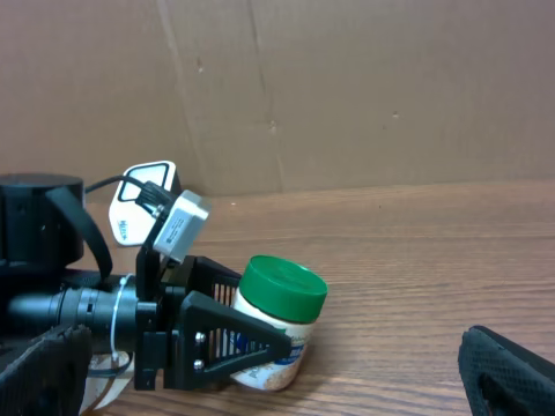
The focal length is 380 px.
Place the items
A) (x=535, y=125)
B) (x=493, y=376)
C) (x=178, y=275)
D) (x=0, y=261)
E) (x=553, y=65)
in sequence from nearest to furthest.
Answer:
(x=493, y=376)
(x=0, y=261)
(x=178, y=275)
(x=553, y=65)
(x=535, y=125)

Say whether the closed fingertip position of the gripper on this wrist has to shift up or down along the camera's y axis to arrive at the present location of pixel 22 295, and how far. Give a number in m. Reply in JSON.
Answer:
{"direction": "down", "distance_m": 0.022}

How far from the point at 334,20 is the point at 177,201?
1.320 ft

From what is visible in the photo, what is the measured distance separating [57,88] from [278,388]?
2.189 feet

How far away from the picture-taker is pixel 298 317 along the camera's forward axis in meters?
0.26

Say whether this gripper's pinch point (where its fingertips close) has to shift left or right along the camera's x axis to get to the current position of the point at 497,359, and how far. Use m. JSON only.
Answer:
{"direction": "right", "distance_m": 0.046}

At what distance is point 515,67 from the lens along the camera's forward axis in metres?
0.49

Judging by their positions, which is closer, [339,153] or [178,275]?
[178,275]

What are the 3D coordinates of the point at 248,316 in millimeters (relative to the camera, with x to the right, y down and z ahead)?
(-20, 74, 257)

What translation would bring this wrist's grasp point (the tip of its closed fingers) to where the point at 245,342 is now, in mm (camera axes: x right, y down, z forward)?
(-23, 58, 162)

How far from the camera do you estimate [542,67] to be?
485 mm

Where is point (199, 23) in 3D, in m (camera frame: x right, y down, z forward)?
(-0.117, -0.278, 0.563)

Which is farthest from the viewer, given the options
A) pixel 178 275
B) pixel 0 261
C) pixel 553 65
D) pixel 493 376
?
pixel 553 65

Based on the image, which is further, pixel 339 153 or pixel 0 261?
pixel 339 153

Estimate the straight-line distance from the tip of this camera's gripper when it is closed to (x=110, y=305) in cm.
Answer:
18.8

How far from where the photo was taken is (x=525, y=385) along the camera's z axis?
0.229 feet

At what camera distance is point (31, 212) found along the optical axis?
0.745 ft

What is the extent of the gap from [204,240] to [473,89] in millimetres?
436

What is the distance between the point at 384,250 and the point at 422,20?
0.31 m

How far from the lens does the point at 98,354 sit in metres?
0.25

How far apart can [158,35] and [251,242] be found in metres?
0.36

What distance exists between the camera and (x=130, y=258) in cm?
53.2

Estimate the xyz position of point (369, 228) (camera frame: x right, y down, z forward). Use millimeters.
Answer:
(123, 27, 499)

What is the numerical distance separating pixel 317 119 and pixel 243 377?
1.386 feet

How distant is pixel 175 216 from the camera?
0.791ft

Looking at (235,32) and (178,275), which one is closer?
(178,275)

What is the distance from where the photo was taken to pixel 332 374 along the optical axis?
30.3 centimetres
